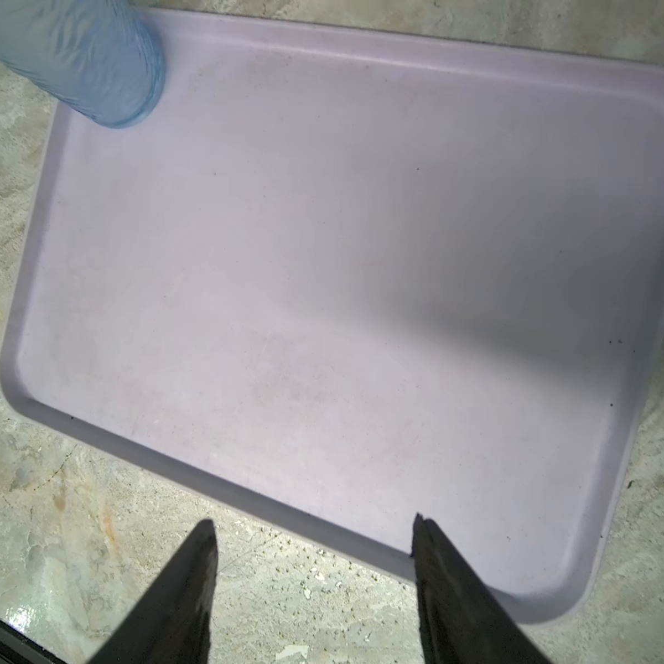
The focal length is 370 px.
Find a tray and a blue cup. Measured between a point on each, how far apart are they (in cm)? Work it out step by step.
Tray: at (341, 259), depth ≈ 22.2 cm
Blue cup: at (77, 51), depth ≈ 19.1 cm
Gap in the image plane ≈ 16.7 cm
Depth gap = 22.2 - 19.1 = 3.1 cm
Straight-line distance = √(gap in the image plane² + depth gap²) = √(16.7² + 3.1²) = 17.0 cm
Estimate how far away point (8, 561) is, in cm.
27.3
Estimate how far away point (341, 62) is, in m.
0.226
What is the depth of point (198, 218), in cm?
24.3
